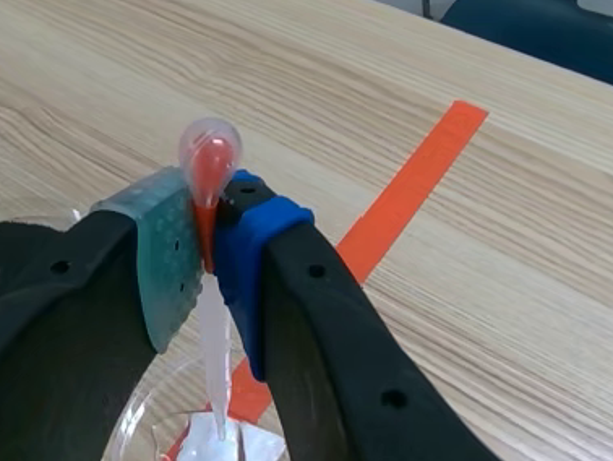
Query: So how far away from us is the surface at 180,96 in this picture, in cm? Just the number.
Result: 36.2
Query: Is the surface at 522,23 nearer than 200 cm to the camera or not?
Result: Yes
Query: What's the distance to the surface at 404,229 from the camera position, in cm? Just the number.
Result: 30.7
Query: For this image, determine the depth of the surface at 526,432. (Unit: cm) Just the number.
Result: 25.1
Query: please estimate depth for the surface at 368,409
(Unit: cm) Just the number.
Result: 6.4
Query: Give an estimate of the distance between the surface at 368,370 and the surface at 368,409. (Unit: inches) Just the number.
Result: 0.2
